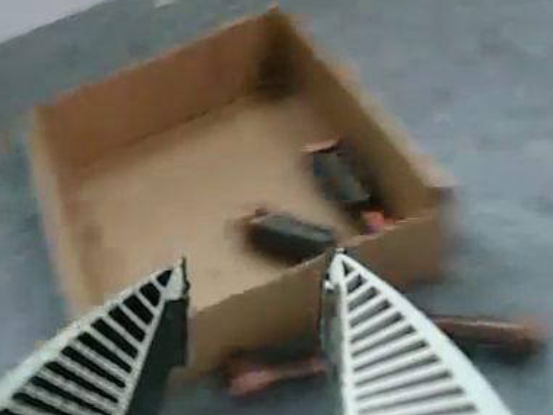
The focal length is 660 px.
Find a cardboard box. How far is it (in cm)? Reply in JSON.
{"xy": [164, 151], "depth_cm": 37.2}
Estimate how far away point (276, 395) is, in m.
0.268
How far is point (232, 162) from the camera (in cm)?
35.3
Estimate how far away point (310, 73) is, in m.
0.339
